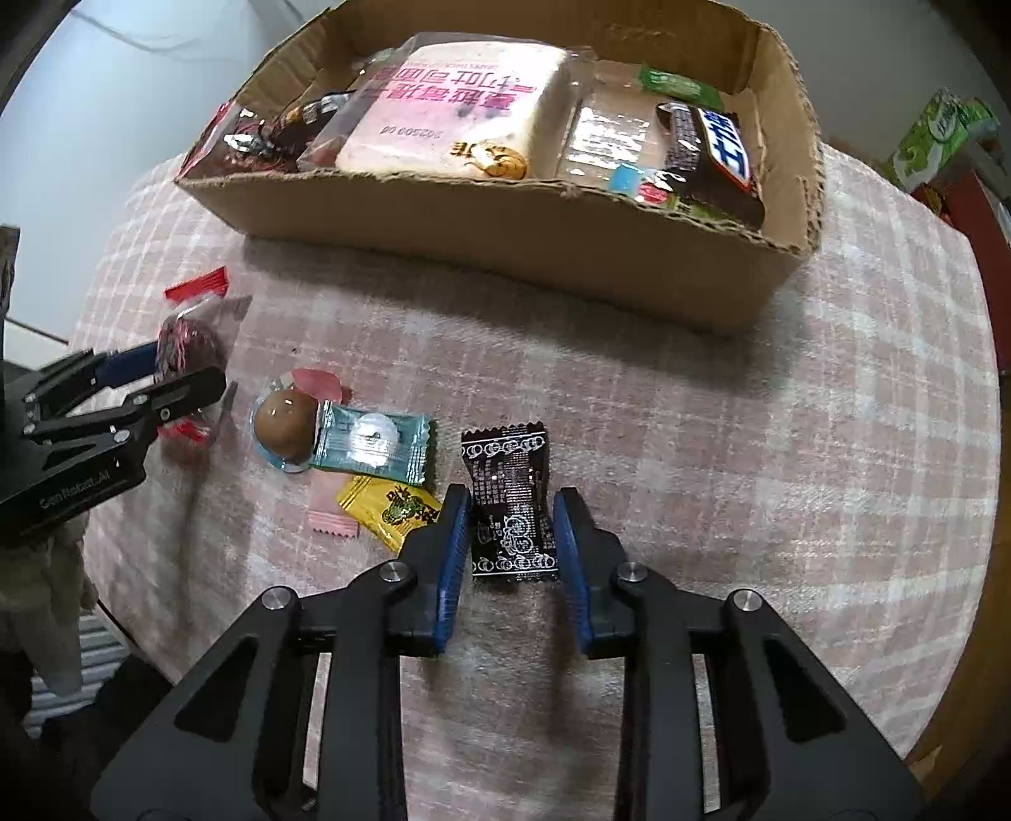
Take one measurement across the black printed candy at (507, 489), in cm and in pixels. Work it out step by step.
Actual size ≈ 5.0 cm
Edges: (503, 426), (514, 579)
Size in the image = sqrt((514 - 503)^2 + (579 - 426)^2) = 153 px
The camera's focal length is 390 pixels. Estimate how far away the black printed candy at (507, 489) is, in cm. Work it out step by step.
Depth = focal length * actual size / size in the image = 390 * 5.0 / 153 = 12.7 cm
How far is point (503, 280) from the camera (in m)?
0.143
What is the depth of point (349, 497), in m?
0.129
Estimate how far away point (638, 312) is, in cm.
13.3
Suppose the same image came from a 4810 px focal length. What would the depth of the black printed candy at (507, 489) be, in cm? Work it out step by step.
Depth = focal length * actual size / size in the image = 4810 * 5.0 / 153 = 157.2 cm
